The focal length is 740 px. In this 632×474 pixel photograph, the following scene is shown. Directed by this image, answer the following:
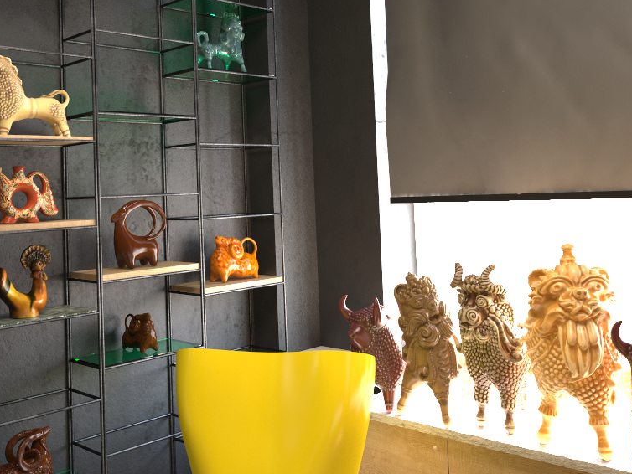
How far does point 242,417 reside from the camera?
2.36m

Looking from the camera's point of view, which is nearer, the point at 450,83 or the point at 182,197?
the point at 450,83

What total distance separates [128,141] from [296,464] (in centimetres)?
171

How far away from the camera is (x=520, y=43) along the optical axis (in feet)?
9.91

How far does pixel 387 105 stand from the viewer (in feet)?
11.6

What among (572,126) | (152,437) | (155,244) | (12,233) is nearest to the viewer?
(12,233)

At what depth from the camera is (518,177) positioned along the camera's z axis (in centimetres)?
309

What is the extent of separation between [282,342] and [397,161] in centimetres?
108

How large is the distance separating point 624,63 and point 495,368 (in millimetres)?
1242

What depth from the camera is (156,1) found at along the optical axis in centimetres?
340

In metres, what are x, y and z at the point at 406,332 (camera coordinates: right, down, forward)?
(0.33, 0.34, 2.72)

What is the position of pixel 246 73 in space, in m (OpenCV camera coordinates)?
(-0.33, -0.78, 3.46)

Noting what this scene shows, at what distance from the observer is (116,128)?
3.28 m

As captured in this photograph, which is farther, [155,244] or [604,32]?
[155,244]

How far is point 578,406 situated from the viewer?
281cm

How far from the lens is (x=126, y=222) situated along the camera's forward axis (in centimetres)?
333

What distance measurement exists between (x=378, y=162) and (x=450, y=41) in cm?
70

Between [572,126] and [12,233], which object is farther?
[572,126]

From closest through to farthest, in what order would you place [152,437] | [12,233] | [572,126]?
[12,233]
[572,126]
[152,437]

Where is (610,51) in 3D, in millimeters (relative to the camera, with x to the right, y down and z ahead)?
(1128, -708, 2777)

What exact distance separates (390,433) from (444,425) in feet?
0.88

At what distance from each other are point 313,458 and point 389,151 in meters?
1.72

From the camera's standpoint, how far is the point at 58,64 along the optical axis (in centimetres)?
307
